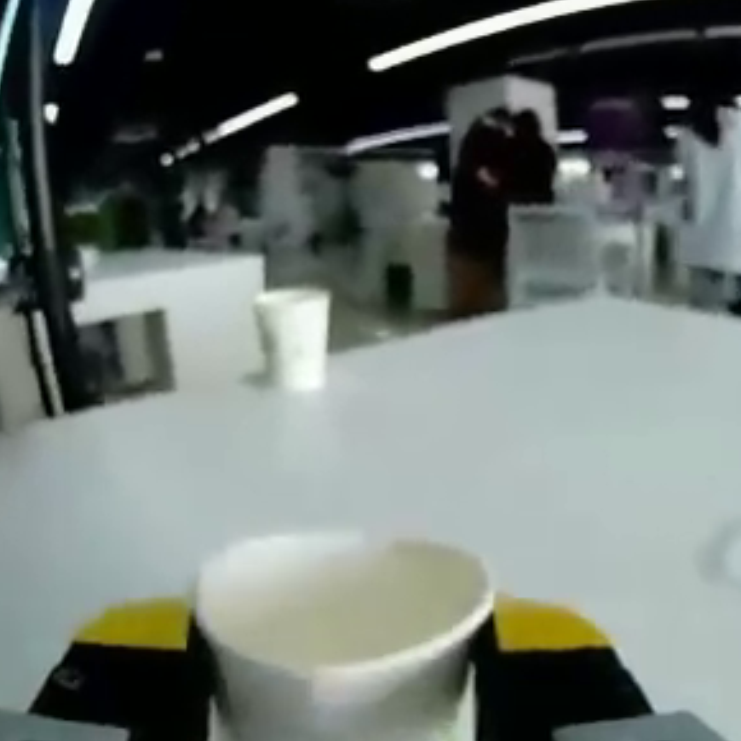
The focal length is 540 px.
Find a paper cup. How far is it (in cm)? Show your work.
Pixel: (295, 315)
Edges: (261, 339), (325, 339)
Size in pixels = 325 − 261 = 64 px
Actual size ≈ 5.7 cm
Distance = focal length × actual size / size in pixels = 540 × 5.7 / 64 = 48.1 cm
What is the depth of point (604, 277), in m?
2.267
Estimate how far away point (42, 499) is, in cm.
30.9
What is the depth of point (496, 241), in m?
3.031
